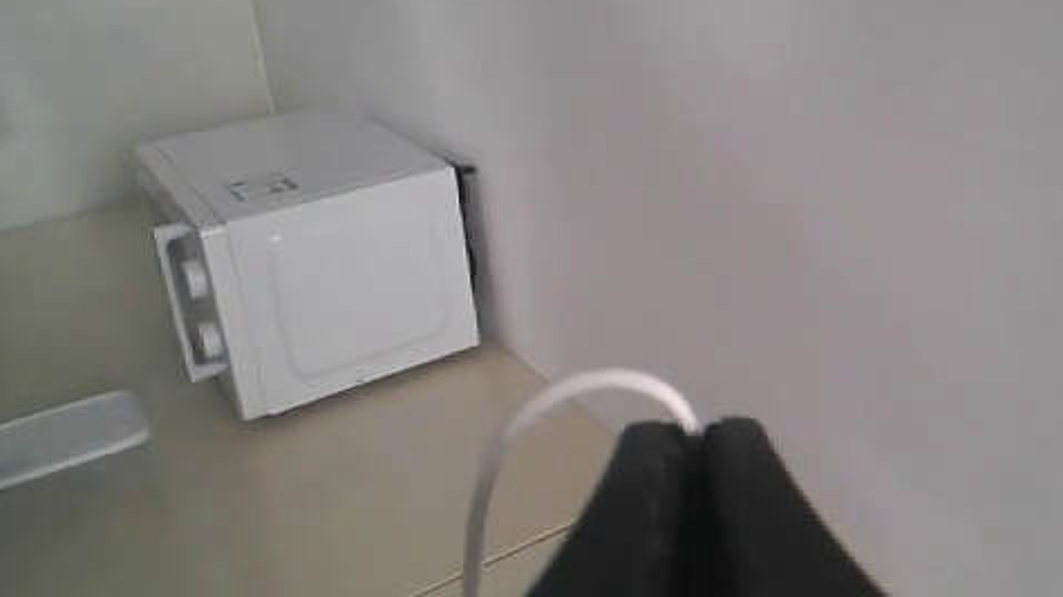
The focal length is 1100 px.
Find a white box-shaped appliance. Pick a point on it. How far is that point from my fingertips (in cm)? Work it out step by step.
Where the fingertips would meet: pixel (689, 507), depth ≈ 12.0 cm
White box-shaped appliance: pixel (298, 264), depth ≈ 126.4 cm
Forward = object depth − fingertip depth = 126.4 − 12.0 = 114.4 cm
Right of the fingertips ≈ -43.1 cm
Down from the fingertips ≈ 4.3 cm
Distance = √(forward² + right² + down²) = √(114.4² + (-43.1)² + 4.3²) = 122.3 cm
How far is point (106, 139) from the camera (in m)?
1.999
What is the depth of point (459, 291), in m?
1.370
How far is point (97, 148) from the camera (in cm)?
199.8
